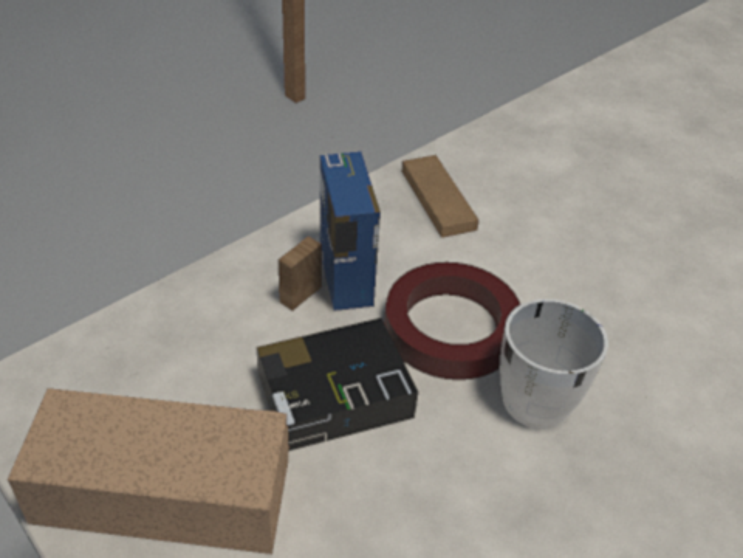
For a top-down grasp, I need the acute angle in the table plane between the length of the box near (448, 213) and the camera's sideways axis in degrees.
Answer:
71
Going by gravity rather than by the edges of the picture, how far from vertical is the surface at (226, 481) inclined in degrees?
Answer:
90
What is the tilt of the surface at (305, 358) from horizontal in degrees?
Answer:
0
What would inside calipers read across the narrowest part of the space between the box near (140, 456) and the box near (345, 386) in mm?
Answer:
6
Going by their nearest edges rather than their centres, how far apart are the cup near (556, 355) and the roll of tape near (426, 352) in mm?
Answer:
9
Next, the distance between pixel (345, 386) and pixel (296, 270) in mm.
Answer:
118
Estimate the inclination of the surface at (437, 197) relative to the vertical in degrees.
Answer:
89
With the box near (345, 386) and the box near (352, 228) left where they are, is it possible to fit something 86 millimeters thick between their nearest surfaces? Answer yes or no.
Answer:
No
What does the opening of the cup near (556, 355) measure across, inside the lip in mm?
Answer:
65
